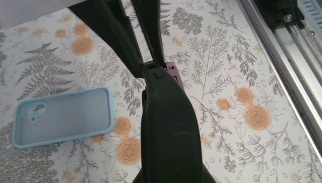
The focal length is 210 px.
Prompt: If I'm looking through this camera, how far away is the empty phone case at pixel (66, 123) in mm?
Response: 337 mm

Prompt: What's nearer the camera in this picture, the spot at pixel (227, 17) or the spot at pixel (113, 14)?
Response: the spot at pixel (113, 14)

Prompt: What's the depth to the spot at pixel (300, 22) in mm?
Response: 387 mm

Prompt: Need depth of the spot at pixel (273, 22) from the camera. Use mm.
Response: 391 mm

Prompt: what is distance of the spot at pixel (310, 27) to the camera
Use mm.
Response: 389 mm

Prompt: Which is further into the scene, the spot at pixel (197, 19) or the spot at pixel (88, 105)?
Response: the spot at pixel (197, 19)

